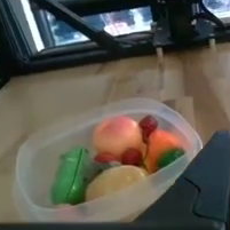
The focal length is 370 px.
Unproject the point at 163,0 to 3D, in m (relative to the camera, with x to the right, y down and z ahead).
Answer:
(0.093, -0.222, 0.703)

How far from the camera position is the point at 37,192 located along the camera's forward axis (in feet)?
1.337

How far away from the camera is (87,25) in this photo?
77.6 centimetres

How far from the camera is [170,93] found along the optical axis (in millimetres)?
572

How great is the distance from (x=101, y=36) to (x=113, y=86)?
0.169 meters

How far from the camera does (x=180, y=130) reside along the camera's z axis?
391 millimetres

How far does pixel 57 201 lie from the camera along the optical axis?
0.368m

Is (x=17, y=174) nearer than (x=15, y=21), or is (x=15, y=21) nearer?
(x=17, y=174)

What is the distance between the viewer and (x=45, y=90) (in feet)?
2.340

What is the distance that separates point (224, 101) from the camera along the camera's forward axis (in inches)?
19.87

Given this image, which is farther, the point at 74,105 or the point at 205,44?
the point at 205,44

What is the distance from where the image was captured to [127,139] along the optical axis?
40.7 centimetres

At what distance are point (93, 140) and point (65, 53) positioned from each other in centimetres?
43.5

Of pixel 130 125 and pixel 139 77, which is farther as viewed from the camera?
pixel 139 77

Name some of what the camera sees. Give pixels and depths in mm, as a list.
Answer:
- green pod (70,174): 385 mm
- pink ball (119,134): 411 mm

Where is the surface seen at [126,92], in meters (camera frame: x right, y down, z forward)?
(0.021, -0.038, 0.618)

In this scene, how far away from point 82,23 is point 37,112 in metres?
0.239

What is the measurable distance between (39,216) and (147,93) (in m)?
0.308
